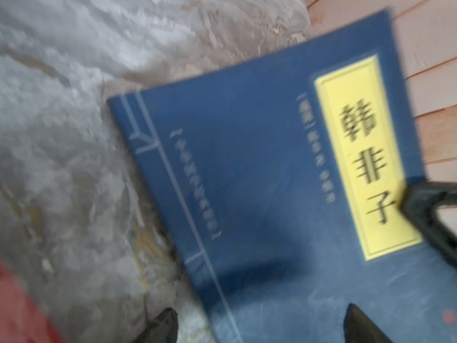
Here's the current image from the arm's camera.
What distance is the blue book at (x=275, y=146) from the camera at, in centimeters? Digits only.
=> 10.4
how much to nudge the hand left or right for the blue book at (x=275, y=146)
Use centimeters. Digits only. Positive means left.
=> -0.9
